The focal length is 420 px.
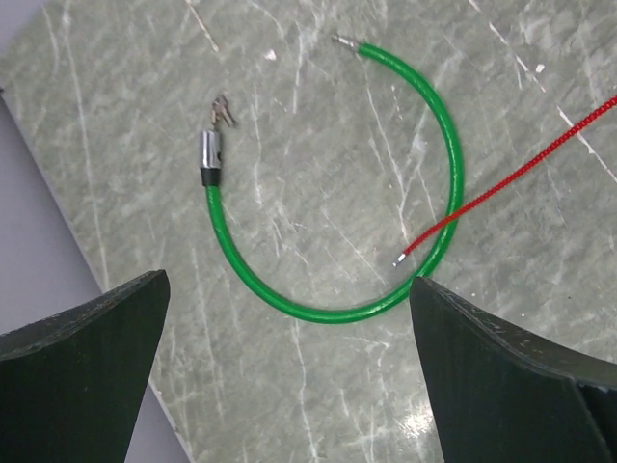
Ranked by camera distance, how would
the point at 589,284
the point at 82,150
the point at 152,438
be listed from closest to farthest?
the point at 589,284, the point at 152,438, the point at 82,150

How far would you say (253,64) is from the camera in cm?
44.9

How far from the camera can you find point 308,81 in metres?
0.43

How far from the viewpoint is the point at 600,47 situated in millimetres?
353

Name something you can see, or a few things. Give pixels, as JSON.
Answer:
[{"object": "green cable", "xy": [456, 164]}, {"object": "table", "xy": [525, 318]}]

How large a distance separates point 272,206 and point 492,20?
271 mm

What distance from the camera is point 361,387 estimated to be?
1.344ft

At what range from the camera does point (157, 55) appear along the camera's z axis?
0.48 metres

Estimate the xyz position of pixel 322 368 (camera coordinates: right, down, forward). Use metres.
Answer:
(0.014, 0.139, 0.421)

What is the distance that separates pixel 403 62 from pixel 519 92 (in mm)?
107

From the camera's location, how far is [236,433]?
1.472ft

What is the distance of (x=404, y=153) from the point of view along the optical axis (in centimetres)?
40.0

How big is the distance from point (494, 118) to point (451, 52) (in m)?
0.07

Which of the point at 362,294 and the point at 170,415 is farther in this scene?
the point at 170,415

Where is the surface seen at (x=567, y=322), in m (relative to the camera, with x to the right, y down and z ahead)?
(0.224, 0.079, 0.357)

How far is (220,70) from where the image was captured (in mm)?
460

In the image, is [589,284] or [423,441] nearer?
[589,284]

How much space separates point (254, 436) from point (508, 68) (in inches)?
17.44
